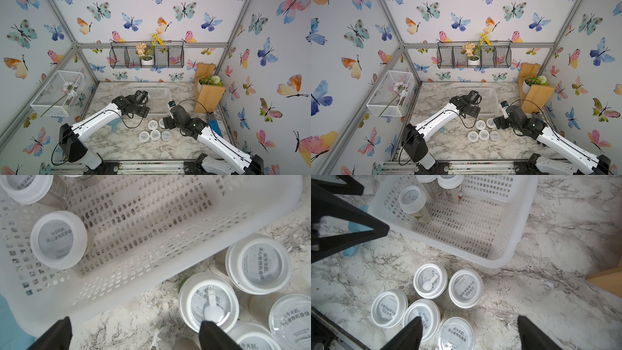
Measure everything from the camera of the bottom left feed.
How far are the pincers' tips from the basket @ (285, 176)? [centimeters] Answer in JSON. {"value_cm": 20.5}
